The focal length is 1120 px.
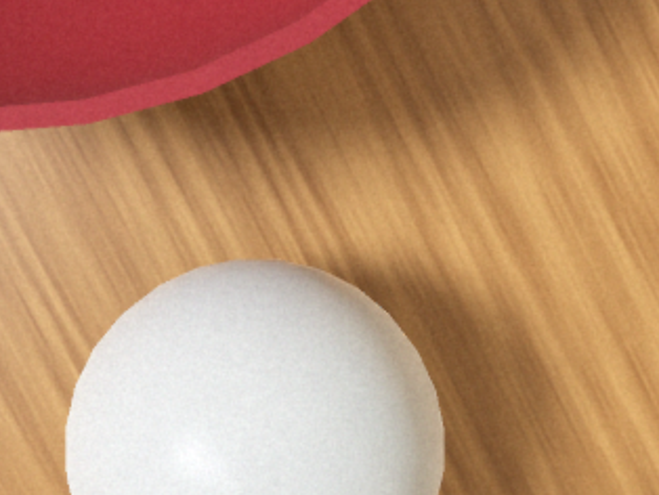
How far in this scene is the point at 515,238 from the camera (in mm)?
203

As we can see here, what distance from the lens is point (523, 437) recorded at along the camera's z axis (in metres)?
0.206

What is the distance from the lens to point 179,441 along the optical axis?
14.7 cm

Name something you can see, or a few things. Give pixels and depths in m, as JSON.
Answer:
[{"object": "ball", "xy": [254, 449], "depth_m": 0.146}]

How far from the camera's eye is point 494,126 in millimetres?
202

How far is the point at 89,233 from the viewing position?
0.201 metres

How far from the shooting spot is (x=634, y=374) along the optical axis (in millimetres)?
206

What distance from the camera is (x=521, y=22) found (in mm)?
201
